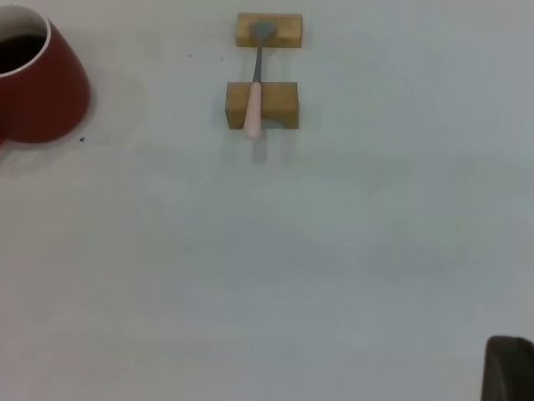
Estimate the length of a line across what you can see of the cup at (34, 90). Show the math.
Physical size ≈ 10.7 cm
Edges: (34, 11), (34, 143)
Size in pixels = 143 − 11 = 132 px
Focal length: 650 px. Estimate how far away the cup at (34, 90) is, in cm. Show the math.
Depth = focal length × physical size ÷ size in pixels = 650 × 10.7 ÷ 132 = 52.7 cm
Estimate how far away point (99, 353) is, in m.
0.471
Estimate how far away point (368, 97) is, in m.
0.589
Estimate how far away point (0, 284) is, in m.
0.495
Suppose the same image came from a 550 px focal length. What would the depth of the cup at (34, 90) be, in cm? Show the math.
Depth = focal length × physical size ÷ size in pixels = 550 × 10.7 ÷ 132 = 44.6 cm
